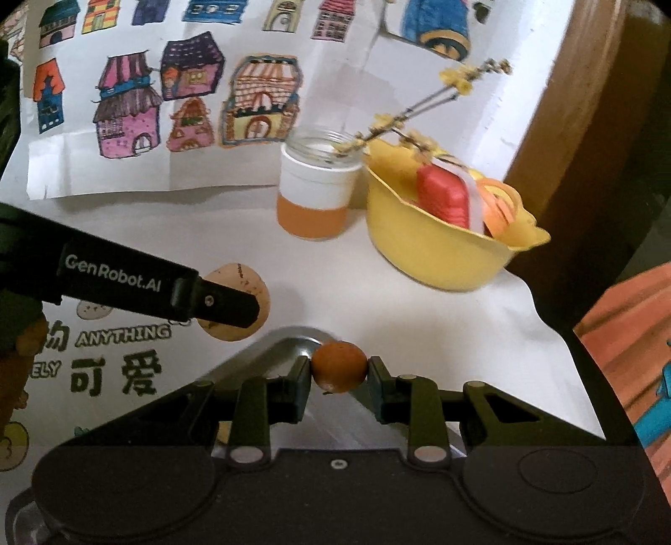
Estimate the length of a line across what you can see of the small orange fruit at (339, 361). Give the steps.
Actual size ≈ 2.4 cm
Edge pixels: (339, 341), (339, 393)
Apparent size = 393 - 341 = 52 px
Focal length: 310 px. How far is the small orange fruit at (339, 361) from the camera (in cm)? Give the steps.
Depth = focal length * actual size / apparent size = 310 * 2.4 / 52 = 14.3 cm
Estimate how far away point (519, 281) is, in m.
0.38
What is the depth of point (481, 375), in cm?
26.6
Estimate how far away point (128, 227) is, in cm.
28.9
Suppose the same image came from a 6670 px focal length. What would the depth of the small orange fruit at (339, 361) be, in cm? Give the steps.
Depth = focal length * actual size / apparent size = 6670 * 2.4 / 52 = 307.8 cm
